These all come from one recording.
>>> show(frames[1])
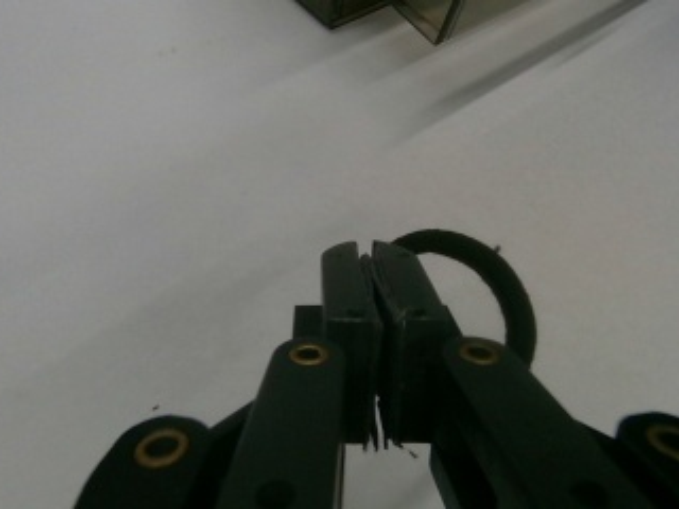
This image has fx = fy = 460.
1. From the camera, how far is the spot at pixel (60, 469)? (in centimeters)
roughly 13.0 cm
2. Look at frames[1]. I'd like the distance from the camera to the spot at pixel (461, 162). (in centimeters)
roughly 21.0 cm
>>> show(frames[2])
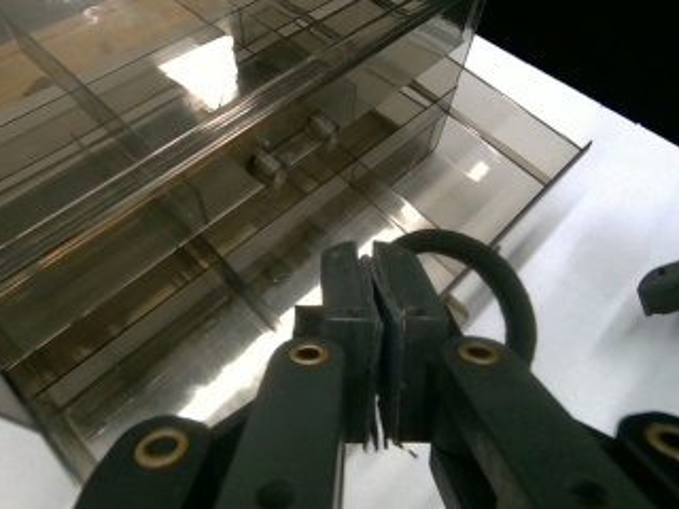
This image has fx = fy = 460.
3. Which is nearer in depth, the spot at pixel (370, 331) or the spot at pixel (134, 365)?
the spot at pixel (370, 331)
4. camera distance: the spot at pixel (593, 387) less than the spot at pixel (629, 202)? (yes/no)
yes
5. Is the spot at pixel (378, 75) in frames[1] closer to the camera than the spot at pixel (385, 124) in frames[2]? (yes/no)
no
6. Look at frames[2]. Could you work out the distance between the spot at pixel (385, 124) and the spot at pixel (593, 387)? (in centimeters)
roughly 14.9 cm
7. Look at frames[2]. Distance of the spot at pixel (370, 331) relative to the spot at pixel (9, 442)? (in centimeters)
roughly 17.9 cm
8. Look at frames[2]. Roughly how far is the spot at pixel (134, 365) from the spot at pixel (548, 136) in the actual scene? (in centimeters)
roughly 20.0 cm
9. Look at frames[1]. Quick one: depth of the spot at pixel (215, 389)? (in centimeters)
roughly 14.7 cm
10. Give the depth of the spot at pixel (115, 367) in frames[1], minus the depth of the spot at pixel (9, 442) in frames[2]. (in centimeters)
-3.0 cm
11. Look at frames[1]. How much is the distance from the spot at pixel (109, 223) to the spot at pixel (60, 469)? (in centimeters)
roughly 8.6 cm
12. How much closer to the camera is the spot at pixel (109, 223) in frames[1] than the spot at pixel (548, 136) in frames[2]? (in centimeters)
3.6 cm
